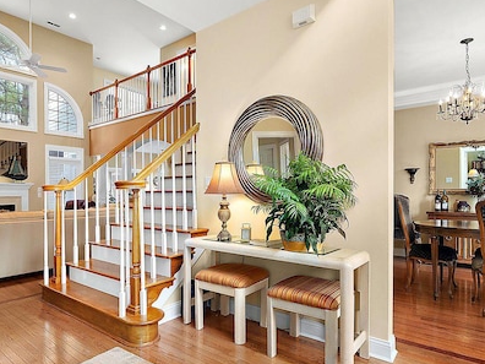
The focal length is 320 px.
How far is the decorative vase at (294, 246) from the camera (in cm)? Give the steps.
Edges: (282, 245), (306, 247)
Actual size ~ 16.8 cm
Size in pixels = sqrt((306 - 282)**2 + (247 - 245)**2) = 24 px
Distance = focal length * actual size / size in pixels = 320 * 16.8 / 24 = 224.0 cm
